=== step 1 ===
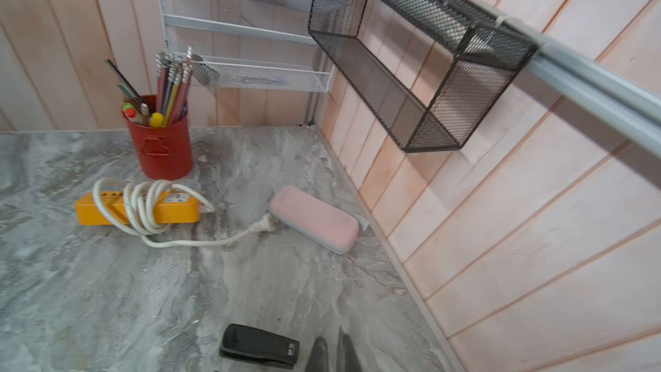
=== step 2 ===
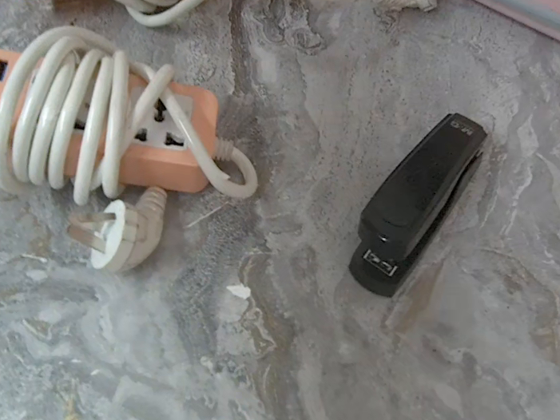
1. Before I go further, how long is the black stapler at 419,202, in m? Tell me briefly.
Roughly 0.105 m at its longest.
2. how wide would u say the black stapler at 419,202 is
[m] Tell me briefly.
About 0.034 m across.
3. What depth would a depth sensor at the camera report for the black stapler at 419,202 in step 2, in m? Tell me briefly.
0.263 m from the camera.
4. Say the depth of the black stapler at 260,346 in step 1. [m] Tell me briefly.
I'd estimate 0.327 m.
